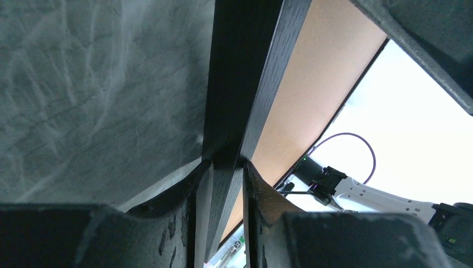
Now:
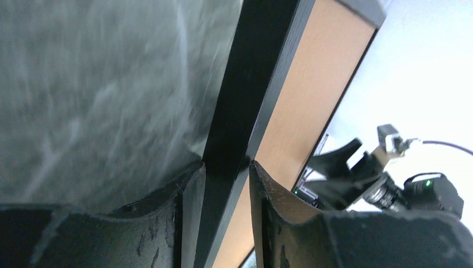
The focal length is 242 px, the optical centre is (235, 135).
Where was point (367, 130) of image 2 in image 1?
[393, 99]
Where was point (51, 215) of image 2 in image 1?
on the gripper
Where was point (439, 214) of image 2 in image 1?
on the gripper
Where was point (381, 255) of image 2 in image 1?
on the gripper
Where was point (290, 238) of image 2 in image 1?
on the gripper
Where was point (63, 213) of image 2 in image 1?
on the gripper
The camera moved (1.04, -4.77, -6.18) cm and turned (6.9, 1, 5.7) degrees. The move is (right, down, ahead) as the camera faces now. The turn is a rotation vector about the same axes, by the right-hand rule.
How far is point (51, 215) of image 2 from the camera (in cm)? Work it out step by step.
Same point in image 1: it moves with the camera, so can't triangulate
Depth: about 3.3 cm
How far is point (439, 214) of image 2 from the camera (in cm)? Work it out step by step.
Same point in image 1: it moves with the camera, so can't triangulate
Depth: about 3.4 cm
